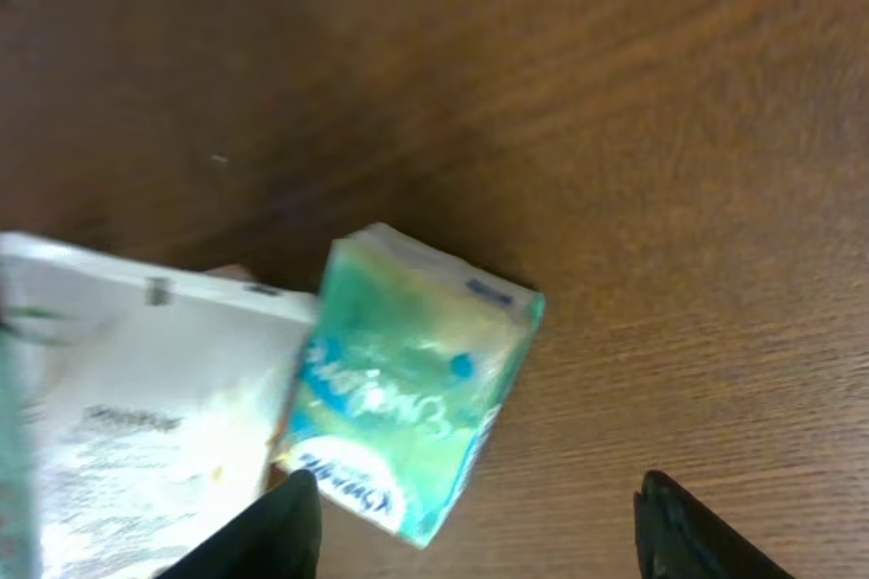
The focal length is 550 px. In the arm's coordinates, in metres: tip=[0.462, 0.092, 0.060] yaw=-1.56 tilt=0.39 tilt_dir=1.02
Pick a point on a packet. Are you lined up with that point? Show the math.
Packet: pixel (418, 345)
Spot straight below the gripper: (547, 376)
Gap right in the image: about -0.024 m
Gap up in the image: about 0.016 m
Image right, in the arm's axes = (cos(yaw), sin(yaw)) = (cos(-1.56), sin(-1.56)) = (0.011, -1.000)
Image up, in the arm's axes = (-sin(yaw), cos(yaw)) = (1.000, 0.011)
Move = gap right * image right + gap up * image up = -0.024 * (0.011, -1.000) + 0.016 * (1.000, 0.011) = (0.016, 0.024) m
Goal = tip + move = (0.462, 0.092) + (0.016, 0.024) = (0.478, 0.116) m
Length of the move = sqrt(0.016^2 + 0.024^2) = 0.029 m
Lined up (within 0.02 m)? 0.029 >= 0.02, so no
